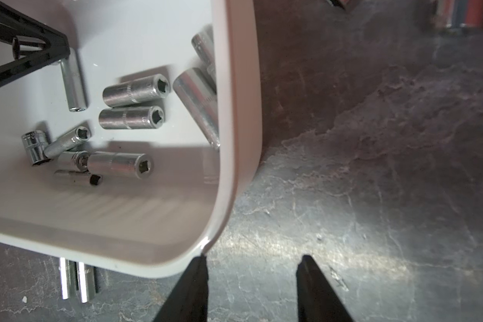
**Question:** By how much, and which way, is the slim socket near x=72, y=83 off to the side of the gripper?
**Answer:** With respect to the gripper tips, the lateral displacement of the slim socket near x=72, y=83 is 140 mm to the left.

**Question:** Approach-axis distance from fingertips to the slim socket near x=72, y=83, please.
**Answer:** To be level with the slim socket near x=72, y=83, the gripper must still advance 133 mm.

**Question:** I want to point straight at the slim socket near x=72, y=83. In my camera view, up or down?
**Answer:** Aiming the end effector at the slim socket near x=72, y=83 requires, in the camera image, a move up.

